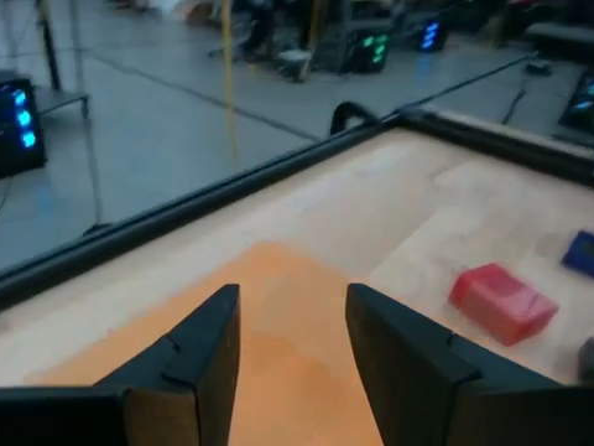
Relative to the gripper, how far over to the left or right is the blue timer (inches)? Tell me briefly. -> Just about 11.6 in right.
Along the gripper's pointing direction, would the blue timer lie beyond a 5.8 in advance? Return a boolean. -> true
